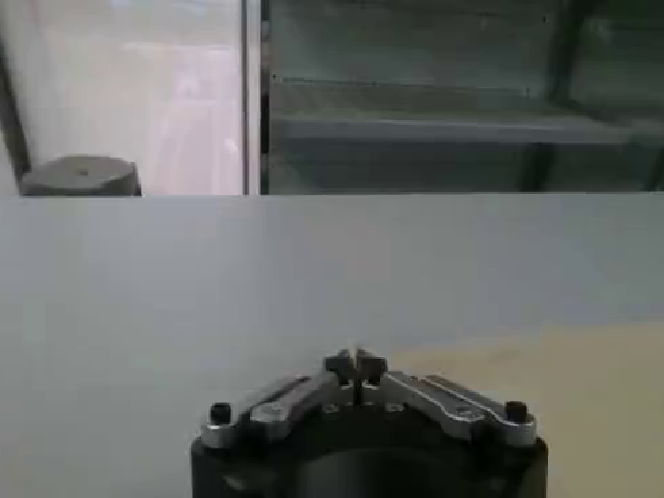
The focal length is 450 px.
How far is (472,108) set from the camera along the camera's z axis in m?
1.121

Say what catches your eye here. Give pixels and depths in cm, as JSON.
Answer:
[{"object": "shirt", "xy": [597, 405], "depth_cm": 21.5}]

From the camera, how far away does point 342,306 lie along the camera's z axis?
0.879 ft

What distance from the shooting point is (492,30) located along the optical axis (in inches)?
50.40

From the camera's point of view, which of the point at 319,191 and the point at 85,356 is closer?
the point at 85,356

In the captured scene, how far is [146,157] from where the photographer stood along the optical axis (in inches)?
57.43

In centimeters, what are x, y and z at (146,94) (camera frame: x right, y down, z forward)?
(-57.1, -47.6, 136.7)

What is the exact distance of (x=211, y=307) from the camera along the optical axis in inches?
10.09

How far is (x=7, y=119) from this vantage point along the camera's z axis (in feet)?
4.362

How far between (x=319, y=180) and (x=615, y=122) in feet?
2.636

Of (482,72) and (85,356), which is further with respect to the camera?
(482,72)

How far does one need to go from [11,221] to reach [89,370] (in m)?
0.186

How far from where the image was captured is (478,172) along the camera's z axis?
1.456 meters

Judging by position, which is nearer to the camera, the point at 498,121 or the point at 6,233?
the point at 6,233

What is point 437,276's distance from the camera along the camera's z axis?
307mm

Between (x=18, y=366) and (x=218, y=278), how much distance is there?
11.5 centimetres

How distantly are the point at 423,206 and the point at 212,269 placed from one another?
21.1 cm

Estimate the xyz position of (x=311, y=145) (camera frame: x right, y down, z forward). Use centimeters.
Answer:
(-5.9, -30.0, 129.8)
